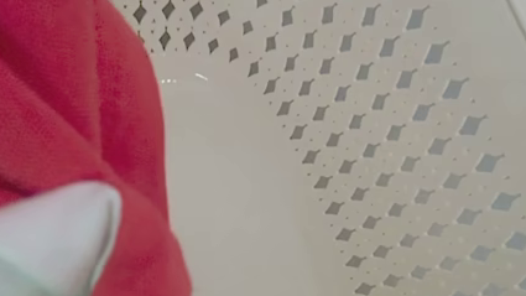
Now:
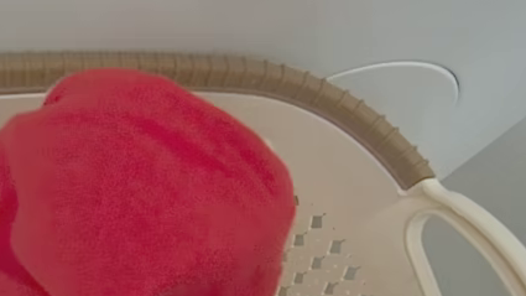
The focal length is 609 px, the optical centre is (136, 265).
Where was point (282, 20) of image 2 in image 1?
out of view
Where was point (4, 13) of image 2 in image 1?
out of view
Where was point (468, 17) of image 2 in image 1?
out of view
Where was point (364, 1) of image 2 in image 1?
out of view
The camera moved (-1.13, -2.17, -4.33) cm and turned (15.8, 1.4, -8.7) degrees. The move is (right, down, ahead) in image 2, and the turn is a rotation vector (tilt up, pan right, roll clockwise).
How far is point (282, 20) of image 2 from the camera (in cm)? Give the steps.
In image 1: out of view, so can't triangulate
Depth by eye: about 21.2 cm
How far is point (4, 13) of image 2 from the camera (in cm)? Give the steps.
In image 1: out of view, so can't triangulate
Depth by eye: about 18.6 cm
